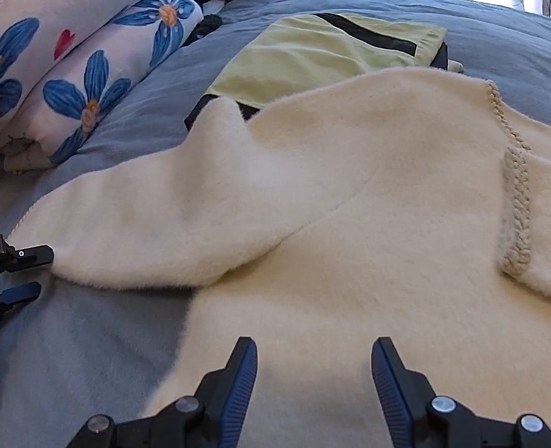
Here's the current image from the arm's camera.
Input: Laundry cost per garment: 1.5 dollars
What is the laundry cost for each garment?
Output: 1.5 dollars
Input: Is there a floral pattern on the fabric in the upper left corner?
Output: Yes, there is.
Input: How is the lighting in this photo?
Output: The scene is evenly lit and clear enough to see the fabric textures.
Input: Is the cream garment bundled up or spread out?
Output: It is mostly spread out, with some folds in the sleeve.
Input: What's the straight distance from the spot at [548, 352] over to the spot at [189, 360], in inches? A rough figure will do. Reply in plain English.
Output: roughly 8 inches
